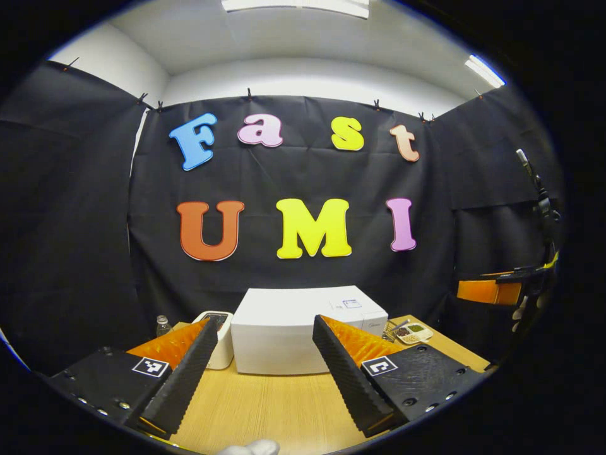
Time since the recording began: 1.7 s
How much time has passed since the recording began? 1.7 s
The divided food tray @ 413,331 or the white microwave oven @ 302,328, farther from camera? divided food tray
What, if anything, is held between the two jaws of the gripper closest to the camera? Nothing
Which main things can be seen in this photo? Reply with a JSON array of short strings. ["gripper jaws", "black curtain", "colourful letters", "white box-shaped object", "white container", "small bottle", "compartmented tray", "wooden table", "ceiling lights"]
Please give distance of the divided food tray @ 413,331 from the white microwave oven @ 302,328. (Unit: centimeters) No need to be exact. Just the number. 52
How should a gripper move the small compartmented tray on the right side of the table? Keep it level and move slowly
